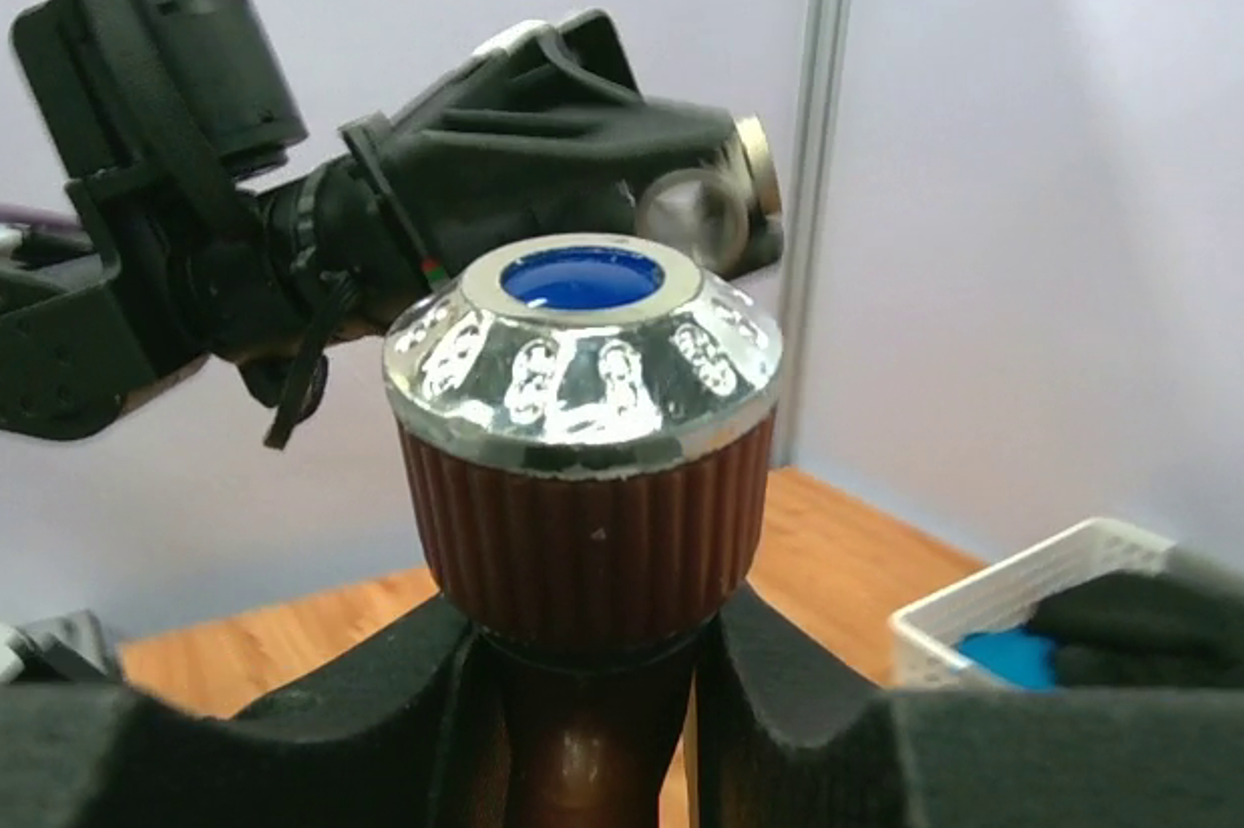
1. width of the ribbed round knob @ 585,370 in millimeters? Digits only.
33
